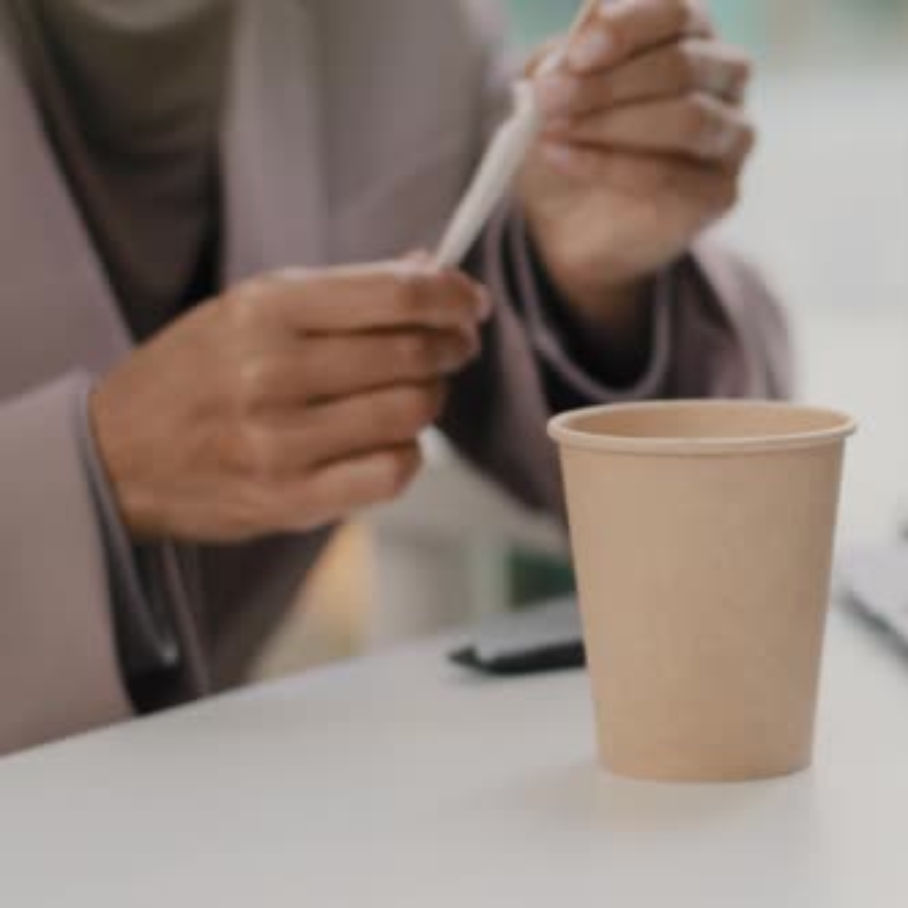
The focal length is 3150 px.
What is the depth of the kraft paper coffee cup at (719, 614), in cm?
80.6
